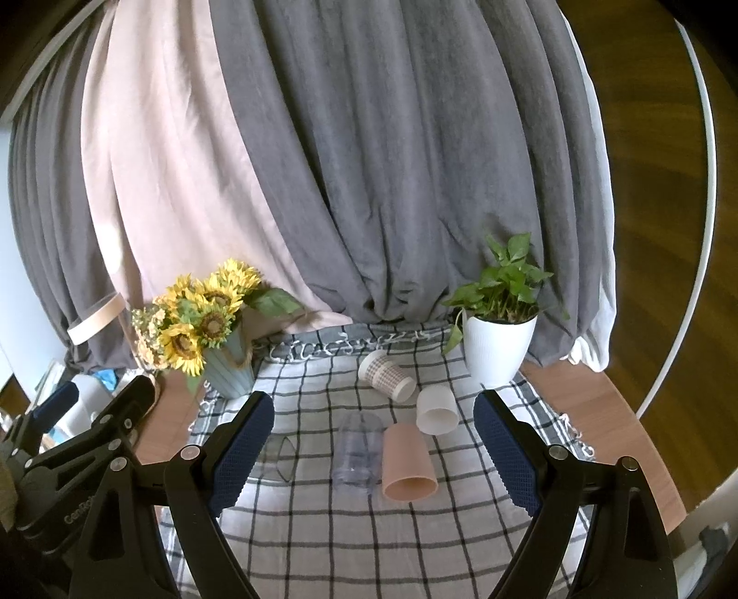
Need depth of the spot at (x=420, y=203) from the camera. 45.7 centimetres
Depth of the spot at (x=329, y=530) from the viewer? 30.9 centimetres
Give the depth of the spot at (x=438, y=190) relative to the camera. 51.1 centimetres
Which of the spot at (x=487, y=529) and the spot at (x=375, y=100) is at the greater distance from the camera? the spot at (x=375, y=100)
